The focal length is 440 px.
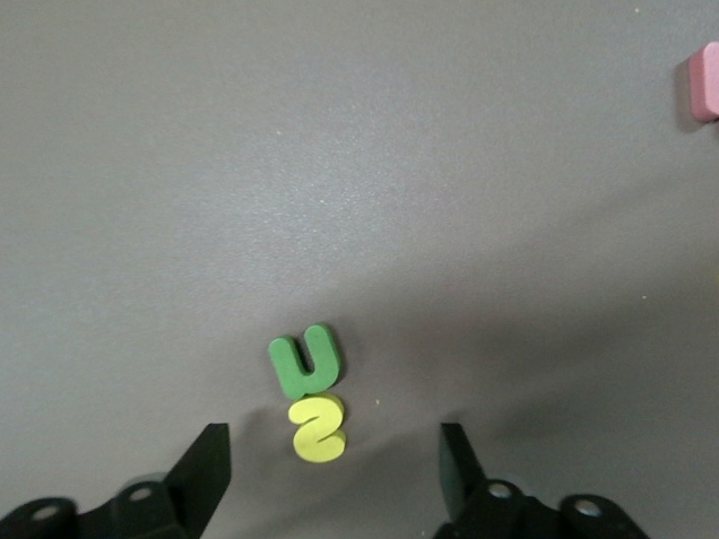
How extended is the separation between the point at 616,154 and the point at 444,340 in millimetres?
93

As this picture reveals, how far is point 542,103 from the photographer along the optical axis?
16.1cm

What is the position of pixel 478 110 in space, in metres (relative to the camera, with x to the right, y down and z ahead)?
(0.044, -0.059, 0.163)

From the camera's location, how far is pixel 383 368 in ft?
0.55

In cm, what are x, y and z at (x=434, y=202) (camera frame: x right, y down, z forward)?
(2.8, -2.5, 16.4)

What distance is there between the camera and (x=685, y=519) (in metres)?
0.16

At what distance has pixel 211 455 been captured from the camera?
13.7cm

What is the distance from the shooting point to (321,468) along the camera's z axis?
168 millimetres

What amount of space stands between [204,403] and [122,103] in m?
0.12

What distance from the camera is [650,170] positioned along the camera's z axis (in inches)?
6.26

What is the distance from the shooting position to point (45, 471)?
17.5 centimetres

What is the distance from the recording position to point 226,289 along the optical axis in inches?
6.67

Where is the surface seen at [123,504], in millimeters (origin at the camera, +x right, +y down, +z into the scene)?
(-57, 57, 104)

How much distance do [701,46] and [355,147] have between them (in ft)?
0.43

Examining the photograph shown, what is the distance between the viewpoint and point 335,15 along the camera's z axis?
16.6 cm

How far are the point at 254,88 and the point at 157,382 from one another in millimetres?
120

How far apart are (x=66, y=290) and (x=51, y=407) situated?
47mm

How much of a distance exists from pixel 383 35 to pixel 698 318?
157 millimetres
